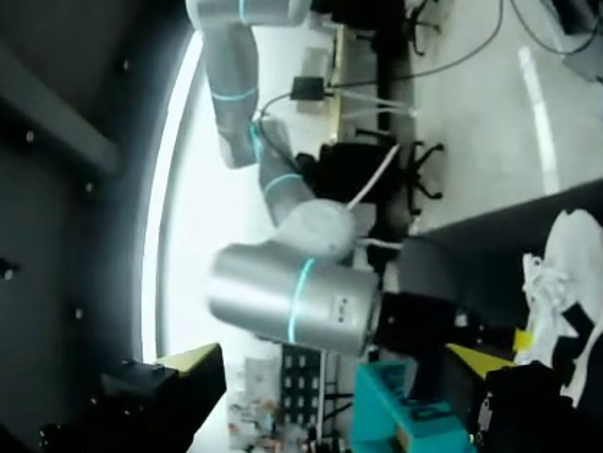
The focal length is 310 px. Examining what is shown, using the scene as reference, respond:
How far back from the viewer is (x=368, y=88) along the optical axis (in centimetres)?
354.2

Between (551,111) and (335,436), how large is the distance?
3.282 m

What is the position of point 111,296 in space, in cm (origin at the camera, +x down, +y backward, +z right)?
(74.8, -286.7, -214.0)

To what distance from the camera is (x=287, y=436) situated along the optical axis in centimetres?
280.7

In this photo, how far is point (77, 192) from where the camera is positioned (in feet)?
8.107

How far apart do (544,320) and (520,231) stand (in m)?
0.205

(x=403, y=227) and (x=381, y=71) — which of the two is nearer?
(x=403, y=227)

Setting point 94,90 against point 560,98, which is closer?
point 560,98

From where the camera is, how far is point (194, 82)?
342.3cm

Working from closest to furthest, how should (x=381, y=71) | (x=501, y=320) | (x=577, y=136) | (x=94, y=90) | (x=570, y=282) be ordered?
1. (x=570, y=282)
2. (x=501, y=320)
3. (x=577, y=136)
4. (x=94, y=90)
5. (x=381, y=71)

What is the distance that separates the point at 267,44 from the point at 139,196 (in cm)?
251.2

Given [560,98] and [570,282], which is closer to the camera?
[570,282]

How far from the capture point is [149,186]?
8.818 feet

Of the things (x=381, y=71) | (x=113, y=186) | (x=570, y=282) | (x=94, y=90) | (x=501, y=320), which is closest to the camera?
(x=570, y=282)

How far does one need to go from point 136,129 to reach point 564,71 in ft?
12.321

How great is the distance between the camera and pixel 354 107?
3128 millimetres

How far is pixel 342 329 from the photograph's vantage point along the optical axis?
0.283m

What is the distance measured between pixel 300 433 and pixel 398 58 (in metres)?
4.438

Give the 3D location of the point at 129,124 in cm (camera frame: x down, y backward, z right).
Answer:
(-113.9, -290.8, -196.6)

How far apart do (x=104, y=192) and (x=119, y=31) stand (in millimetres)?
1845

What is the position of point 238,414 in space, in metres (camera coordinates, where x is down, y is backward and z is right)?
(2.136, -2.968, -0.777)

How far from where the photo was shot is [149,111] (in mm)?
3108

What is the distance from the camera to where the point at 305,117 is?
11.176 ft
